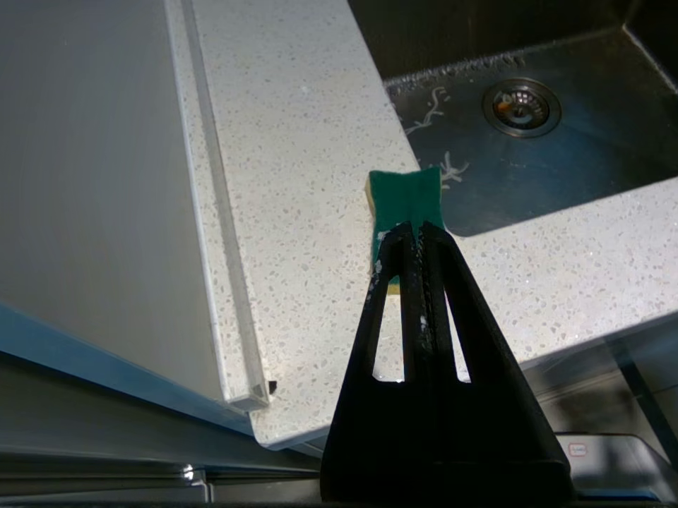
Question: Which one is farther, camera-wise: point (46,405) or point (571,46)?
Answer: Point (571,46).

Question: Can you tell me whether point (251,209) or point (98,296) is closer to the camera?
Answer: Point (98,296).

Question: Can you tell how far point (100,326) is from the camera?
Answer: 0.159 metres.

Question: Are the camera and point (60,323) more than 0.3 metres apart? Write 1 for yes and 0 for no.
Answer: 0

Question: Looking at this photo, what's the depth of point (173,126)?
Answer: 0.329 metres.

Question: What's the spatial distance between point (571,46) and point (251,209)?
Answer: 0.623 metres.

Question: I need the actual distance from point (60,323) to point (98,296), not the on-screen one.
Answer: 0.027 metres.

